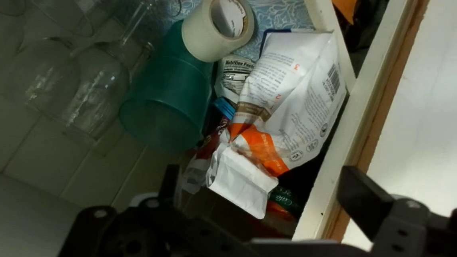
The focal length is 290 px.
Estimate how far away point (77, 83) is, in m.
0.303
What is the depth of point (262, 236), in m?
0.736
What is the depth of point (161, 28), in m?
0.373
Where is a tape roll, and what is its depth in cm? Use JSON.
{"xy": [218, 36], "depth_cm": 27.6}
